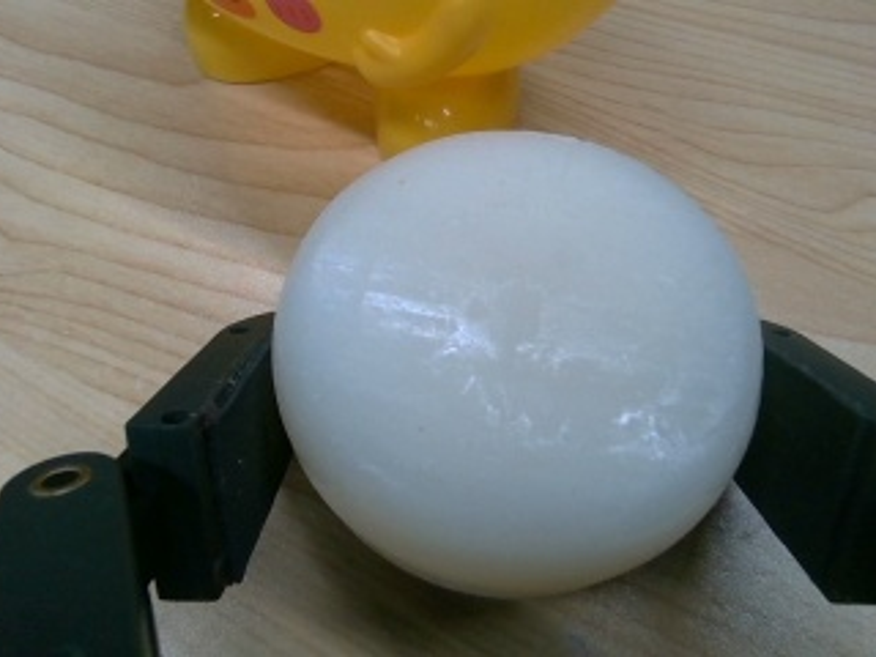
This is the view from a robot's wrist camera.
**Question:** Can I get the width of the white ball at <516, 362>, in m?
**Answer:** 0.060 m

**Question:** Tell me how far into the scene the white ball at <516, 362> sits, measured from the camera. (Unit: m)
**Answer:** 0.066 m

